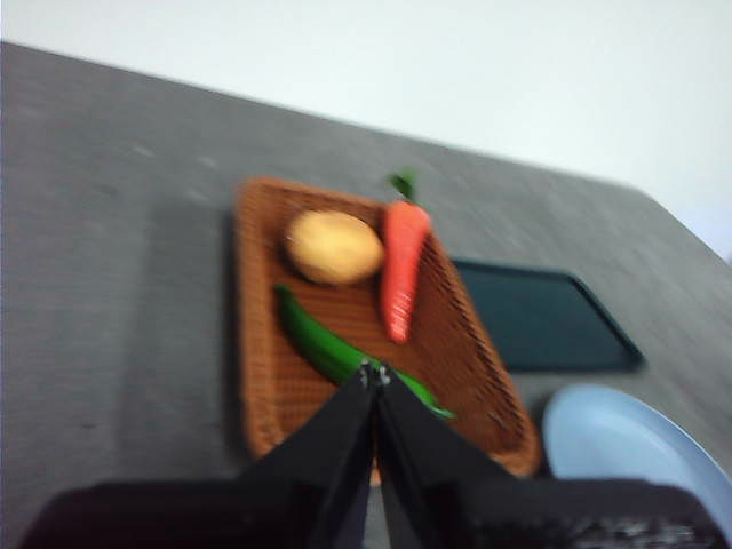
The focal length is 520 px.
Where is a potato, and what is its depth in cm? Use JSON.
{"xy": [334, 246], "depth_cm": 42.6}
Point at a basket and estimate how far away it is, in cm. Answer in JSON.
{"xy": [257, 379], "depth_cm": 29.6}
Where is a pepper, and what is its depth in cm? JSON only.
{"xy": [326, 347], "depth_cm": 37.5}
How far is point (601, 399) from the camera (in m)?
0.497
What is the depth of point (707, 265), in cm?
94.2
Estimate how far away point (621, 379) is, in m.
0.557
